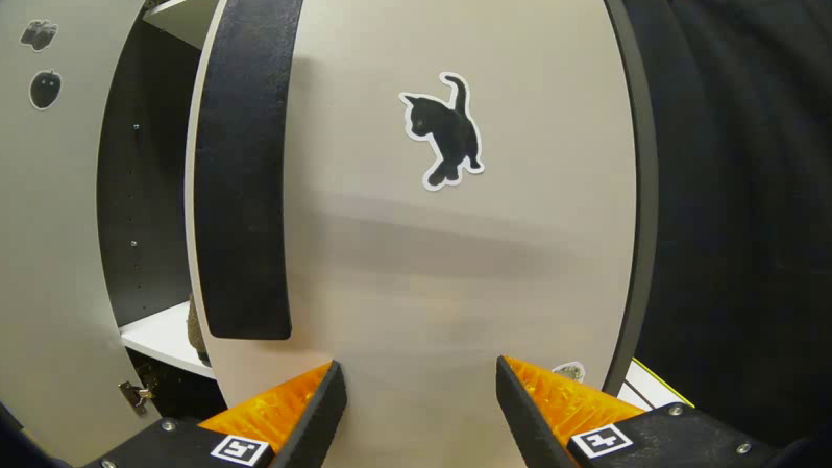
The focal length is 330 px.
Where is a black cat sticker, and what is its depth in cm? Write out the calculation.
Pixel: (446, 131)
Opposite edges: (410, 139), (474, 122)
Apparent span = √((474 − 410)² + (139 − 122)²) = 66 px
Real span ≈ 2.9 cm
Depth = focal length × real span / apparent span = 330 × 2.9 / 66 = 14.5 cm
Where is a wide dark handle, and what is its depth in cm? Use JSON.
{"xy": [248, 156], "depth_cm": 11.4}
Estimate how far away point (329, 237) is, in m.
0.138
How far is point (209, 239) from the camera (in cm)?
11.2
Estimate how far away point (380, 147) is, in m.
0.138
